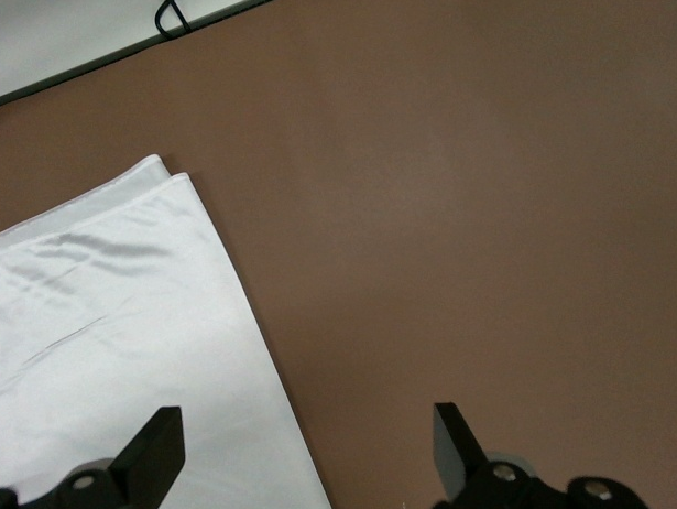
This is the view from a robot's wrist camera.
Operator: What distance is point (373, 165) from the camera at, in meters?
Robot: about 0.574 meters
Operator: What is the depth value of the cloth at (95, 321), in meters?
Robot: about 0.581 meters
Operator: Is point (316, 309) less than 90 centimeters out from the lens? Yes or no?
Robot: yes
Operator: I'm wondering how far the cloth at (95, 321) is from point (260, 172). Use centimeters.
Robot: about 30.6 centimeters
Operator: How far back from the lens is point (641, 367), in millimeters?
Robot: about 568 millimeters
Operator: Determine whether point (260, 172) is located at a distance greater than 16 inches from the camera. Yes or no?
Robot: yes
